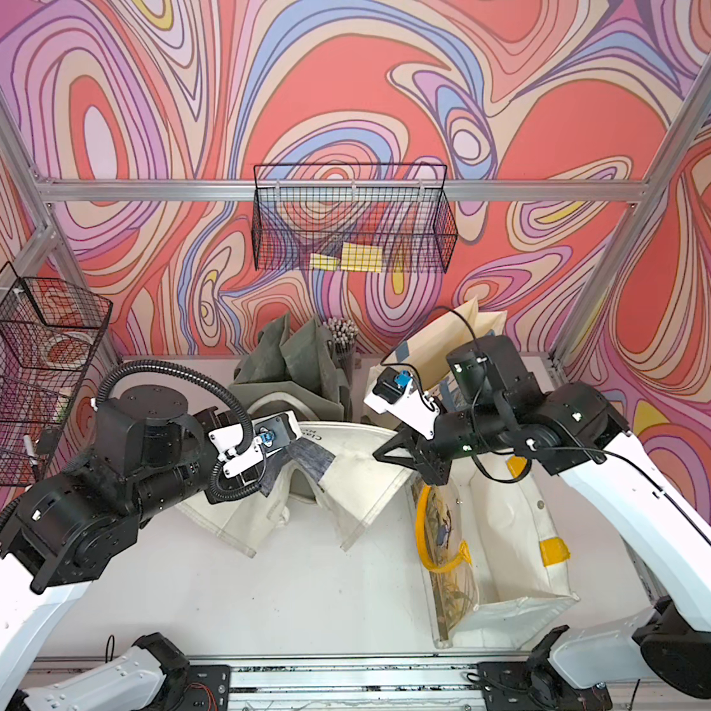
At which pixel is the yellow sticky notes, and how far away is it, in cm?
(357, 257), 93.7 cm
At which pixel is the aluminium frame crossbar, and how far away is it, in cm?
(261, 192), 89.6 cm
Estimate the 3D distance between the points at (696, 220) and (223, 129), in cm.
85.9
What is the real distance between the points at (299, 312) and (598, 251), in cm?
69.4
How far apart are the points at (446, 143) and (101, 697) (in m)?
1.027
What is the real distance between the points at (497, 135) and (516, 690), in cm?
96.7
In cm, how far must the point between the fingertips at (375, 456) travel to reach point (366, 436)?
3.4
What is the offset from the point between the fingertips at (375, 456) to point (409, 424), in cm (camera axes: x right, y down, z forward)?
2.9, -4.9, -8.9
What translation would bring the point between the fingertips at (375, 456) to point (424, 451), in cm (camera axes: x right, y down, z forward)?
4.6, -1.7, -9.6
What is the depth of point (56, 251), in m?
0.979
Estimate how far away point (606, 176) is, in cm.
91.3
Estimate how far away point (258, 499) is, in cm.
77.9
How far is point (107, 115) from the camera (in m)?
0.831
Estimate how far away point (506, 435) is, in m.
0.468
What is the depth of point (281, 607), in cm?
83.5
